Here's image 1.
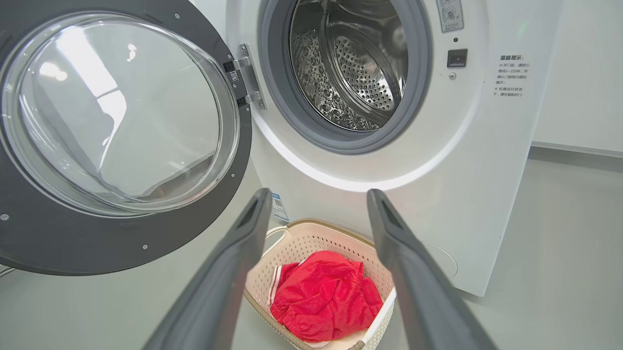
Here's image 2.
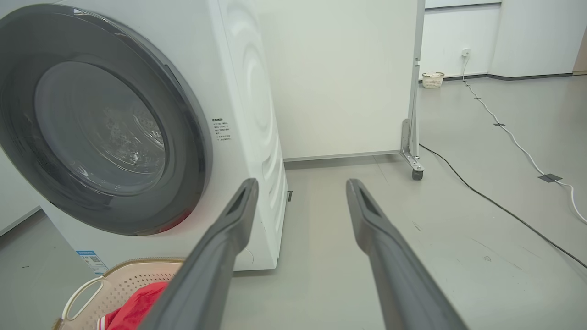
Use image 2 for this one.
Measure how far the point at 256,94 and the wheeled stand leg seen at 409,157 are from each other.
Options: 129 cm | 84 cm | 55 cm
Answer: 84 cm
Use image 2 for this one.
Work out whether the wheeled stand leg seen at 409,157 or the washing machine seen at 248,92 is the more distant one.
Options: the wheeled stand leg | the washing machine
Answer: the wheeled stand leg
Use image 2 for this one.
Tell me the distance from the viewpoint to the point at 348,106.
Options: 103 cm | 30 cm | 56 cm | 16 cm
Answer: 103 cm
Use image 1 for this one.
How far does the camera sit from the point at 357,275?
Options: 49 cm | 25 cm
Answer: 49 cm
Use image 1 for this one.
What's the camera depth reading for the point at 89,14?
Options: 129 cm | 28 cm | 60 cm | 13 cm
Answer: 28 cm
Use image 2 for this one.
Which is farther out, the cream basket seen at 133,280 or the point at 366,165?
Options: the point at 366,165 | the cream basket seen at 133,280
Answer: the point at 366,165
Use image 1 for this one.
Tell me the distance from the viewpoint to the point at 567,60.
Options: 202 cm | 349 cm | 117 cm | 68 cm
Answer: 68 cm
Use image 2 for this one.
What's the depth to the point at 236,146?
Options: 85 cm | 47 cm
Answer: 47 cm
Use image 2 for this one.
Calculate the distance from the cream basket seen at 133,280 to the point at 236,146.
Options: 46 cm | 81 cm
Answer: 46 cm
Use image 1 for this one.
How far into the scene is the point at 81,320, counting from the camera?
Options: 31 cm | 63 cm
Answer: 63 cm
